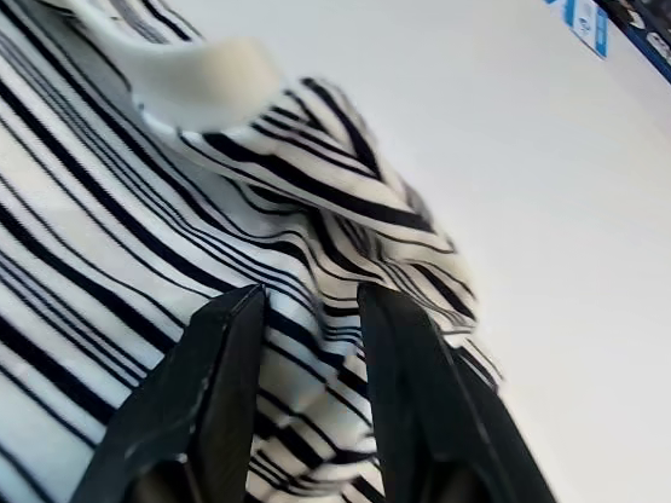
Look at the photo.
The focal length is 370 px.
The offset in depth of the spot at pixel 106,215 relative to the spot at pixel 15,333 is 2 centimeters.
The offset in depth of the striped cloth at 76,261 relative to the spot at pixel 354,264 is -3 centimeters.
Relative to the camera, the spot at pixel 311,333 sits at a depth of 10 centimeters.
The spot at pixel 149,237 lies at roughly 10 centimeters from the camera.
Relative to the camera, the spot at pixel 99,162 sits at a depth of 10 centimeters.
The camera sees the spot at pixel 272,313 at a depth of 10 centimeters.
